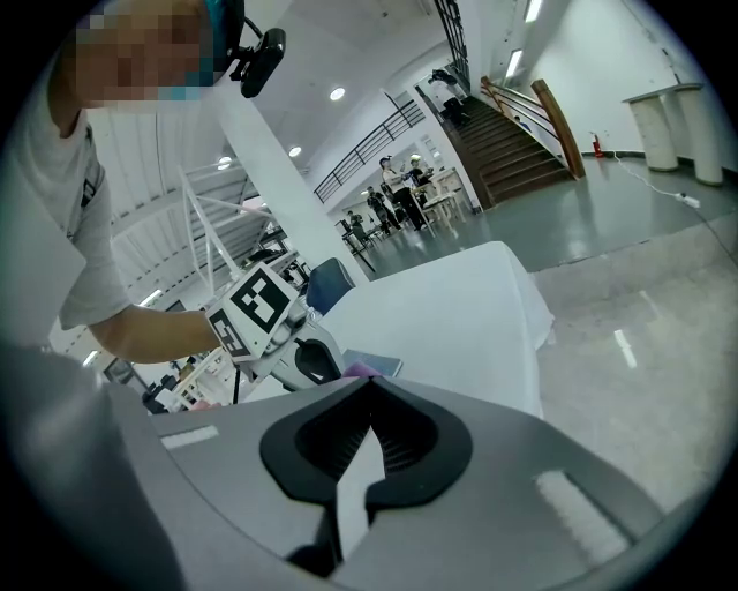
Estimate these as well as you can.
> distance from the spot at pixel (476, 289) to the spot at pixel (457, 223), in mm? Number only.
2385
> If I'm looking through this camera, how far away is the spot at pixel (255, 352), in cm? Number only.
14.7
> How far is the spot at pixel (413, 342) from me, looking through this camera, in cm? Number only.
28.8
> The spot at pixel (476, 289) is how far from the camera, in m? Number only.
0.301
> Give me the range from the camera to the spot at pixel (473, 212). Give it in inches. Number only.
86.8
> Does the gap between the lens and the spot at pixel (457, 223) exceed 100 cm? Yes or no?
Yes
